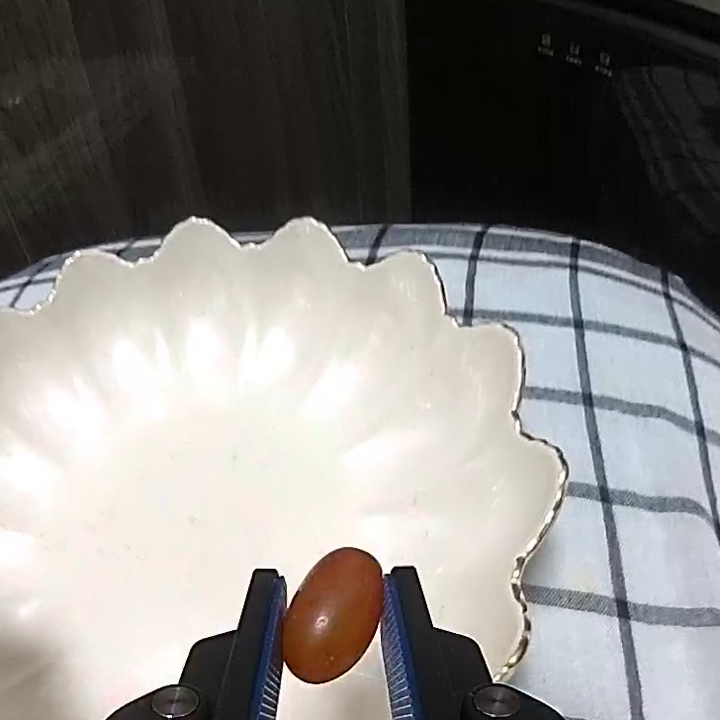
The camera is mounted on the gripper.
[request] Could you tell me the width of the small red oval tomato located at (331, 616), in cm?
[reply] 1.7
[request] Find which of the cloth located at (671, 483) and the small red oval tomato located at (331, 616) lies farther from the camera.
[reply] cloth
